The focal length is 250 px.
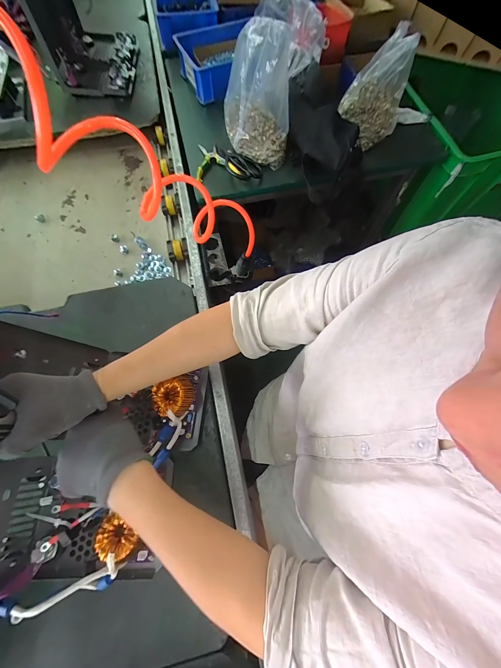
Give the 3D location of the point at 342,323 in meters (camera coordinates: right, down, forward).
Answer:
(0.097, -0.011, 0.264)

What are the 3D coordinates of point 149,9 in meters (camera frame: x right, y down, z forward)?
(-0.346, -1.112, 0.865)

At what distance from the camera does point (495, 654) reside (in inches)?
6.20

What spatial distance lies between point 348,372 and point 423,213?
889 mm

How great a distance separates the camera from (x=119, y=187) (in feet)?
2.34

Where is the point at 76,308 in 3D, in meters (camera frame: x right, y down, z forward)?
(-0.350, -0.052, 0.506)

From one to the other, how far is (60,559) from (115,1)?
4.972ft

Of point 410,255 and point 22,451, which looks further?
point 22,451

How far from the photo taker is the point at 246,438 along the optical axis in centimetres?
57.9

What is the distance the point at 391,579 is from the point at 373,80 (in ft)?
3.04

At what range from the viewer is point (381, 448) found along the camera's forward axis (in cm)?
24.9

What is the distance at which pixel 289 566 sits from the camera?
26.9 cm

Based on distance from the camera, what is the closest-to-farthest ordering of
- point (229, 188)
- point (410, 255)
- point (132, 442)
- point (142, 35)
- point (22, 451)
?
point (410, 255)
point (22, 451)
point (132, 442)
point (229, 188)
point (142, 35)

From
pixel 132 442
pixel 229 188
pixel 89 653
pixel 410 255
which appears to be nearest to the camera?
pixel 410 255

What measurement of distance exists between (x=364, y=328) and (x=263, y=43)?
538mm

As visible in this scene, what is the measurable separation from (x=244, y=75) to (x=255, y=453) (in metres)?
0.77

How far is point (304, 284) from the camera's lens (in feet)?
1.01

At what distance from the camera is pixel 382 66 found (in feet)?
1.88

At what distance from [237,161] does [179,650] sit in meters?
0.91

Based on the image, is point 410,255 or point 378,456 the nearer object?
point 410,255

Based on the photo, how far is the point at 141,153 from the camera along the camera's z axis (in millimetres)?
747

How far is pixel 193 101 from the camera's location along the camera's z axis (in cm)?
72.3

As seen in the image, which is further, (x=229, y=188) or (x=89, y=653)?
(x=229, y=188)
